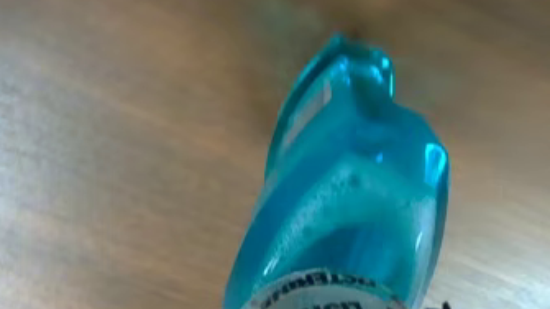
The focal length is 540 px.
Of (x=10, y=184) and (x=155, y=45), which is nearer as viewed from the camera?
(x=155, y=45)

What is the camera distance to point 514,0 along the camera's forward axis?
208 mm

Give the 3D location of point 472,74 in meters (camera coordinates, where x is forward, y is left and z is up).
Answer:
(0.221, -0.085, 0.034)

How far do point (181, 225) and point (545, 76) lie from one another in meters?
0.181

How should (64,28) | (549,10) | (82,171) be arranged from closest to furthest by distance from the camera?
1. (549,10)
2. (64,28)
3. (82,171)

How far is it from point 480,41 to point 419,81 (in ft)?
0.098

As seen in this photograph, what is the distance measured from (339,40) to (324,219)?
13.1 cm

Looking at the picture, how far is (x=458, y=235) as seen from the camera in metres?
0.251

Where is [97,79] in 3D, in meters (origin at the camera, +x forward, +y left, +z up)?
(0.242, 0.077, 0.033)

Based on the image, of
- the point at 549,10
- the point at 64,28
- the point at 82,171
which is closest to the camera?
the point at 549,10

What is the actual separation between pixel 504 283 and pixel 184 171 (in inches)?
6.58

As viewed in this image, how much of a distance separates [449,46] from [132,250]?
0.180 metres

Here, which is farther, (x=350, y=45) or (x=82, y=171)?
(x=82, y=171)

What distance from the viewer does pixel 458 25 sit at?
0.214 m

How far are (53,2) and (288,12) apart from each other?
0.321 ft

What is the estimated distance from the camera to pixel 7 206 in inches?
10.74

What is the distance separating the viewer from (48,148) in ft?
0.846

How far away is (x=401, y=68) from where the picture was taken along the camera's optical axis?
22.4cm

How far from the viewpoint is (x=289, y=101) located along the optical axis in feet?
0.715

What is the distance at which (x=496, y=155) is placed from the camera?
23.3 centimetres

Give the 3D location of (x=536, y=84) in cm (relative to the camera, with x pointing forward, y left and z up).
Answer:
(21.9, -11.3, 3.0)

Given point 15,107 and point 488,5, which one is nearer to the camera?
point 488,5

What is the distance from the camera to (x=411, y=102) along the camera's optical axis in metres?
0.228
